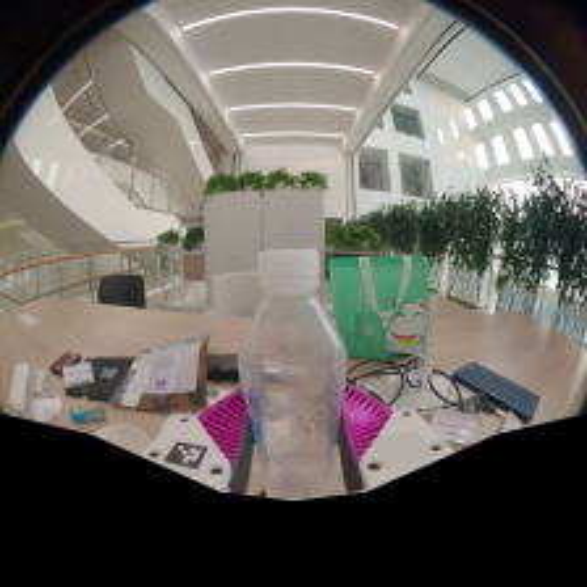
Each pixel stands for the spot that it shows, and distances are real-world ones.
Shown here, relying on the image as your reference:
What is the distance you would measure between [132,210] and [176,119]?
260.0cm

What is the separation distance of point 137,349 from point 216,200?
2665 mm

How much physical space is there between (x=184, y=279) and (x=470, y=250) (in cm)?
397.8

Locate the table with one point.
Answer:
[491,344]

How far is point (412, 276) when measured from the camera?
0.489m

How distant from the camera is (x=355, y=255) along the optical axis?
9.801ft

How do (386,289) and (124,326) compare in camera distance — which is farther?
(124,326)

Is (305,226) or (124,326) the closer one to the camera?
(124,326)

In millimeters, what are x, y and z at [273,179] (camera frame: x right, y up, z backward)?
(-283, 1510, -2802)

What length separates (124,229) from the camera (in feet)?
10.563

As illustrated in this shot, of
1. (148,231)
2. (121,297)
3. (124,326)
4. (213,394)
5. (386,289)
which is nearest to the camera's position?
(213,394)

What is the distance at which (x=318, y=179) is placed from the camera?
2.818 metres

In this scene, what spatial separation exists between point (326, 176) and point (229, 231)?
1.523 metres

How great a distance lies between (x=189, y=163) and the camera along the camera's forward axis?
5.026m

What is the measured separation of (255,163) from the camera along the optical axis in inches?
262.78

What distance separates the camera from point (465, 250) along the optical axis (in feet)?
7.827

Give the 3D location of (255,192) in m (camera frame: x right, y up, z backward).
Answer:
(-0.508, 1.282, -2.727)

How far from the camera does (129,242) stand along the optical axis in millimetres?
3403
